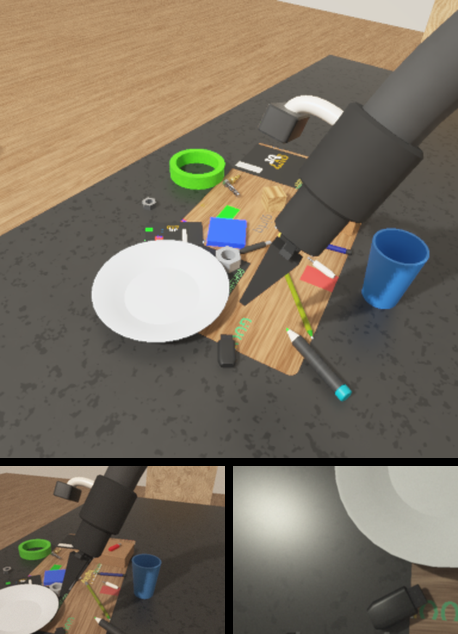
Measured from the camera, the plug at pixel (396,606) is 23.9 cm away.
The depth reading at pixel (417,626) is 24.1 cm.
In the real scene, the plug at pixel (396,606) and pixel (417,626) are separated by 2.0 cm, point to point.
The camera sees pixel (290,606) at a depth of 28.2 cm.
